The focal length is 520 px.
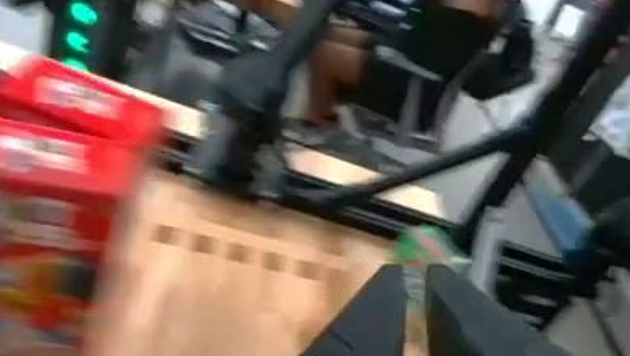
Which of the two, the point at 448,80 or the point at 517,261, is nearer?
the point at 517,261

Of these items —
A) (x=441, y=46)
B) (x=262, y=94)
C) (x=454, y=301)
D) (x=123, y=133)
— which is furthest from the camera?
(x=441, y=46)

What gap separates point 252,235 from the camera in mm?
682

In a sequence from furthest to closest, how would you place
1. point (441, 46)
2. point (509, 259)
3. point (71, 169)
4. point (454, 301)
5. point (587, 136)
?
point (587, 136) → point (441, 46) → point (509, 259) → point (71, 169) → point (454, 301)

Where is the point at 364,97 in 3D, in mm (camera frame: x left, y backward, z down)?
(-198, -2049, -311)

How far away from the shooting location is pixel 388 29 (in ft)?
6.343

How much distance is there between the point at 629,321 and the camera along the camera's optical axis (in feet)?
8.117

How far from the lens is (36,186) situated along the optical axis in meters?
0.215

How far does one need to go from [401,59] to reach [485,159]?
1.288 m

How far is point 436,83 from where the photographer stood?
199.5cm

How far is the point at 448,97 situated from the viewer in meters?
2.050

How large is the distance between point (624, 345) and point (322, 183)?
2.211 m

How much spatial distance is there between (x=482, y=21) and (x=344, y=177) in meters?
1.215

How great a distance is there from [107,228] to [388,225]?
1.967 feet

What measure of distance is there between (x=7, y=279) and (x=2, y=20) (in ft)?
8.711

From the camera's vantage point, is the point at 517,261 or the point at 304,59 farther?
the point at 517,261

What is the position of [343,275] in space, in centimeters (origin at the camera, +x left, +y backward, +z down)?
(-3.8, -67.5, 12.7)

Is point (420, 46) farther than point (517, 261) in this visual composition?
Yes

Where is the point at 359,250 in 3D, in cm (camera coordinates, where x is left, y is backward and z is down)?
(-6.5, -74.6, 10.3)

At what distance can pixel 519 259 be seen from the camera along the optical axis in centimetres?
83.9

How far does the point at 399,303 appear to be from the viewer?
82 millimetres

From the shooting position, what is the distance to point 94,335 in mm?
271

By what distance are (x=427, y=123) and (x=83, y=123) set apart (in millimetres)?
1955
